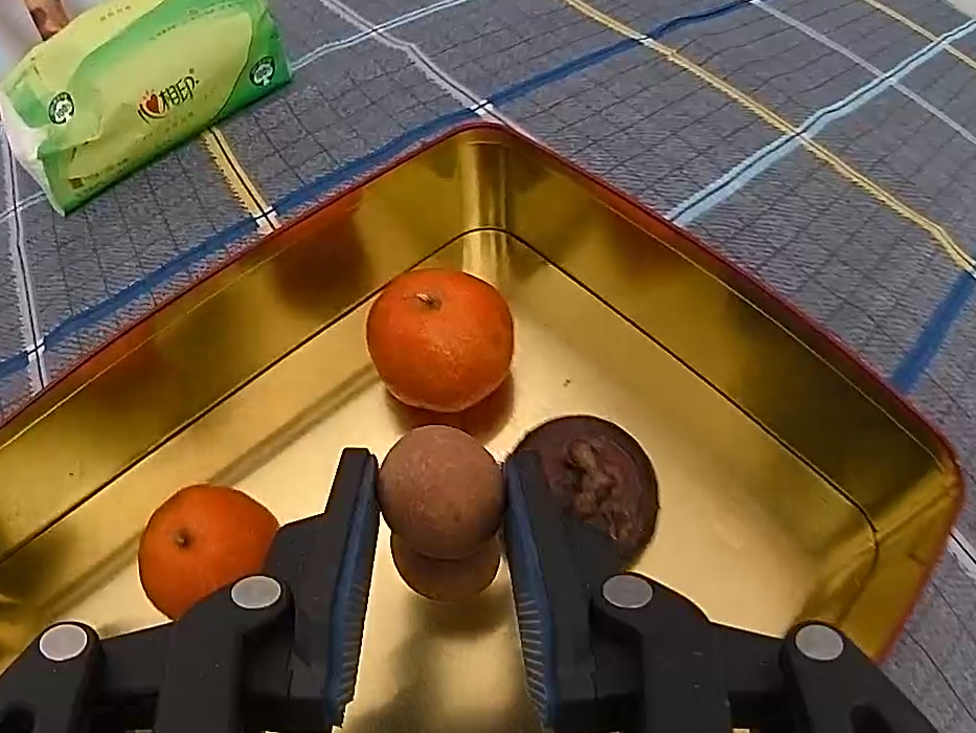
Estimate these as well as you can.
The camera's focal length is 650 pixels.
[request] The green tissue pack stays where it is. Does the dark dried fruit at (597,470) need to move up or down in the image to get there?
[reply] up
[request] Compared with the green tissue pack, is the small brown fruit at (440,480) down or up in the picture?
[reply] down
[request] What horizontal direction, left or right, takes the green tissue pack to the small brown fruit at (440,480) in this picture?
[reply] right
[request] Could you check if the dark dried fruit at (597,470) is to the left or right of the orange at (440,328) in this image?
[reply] right
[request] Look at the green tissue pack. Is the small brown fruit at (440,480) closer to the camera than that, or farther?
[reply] closer
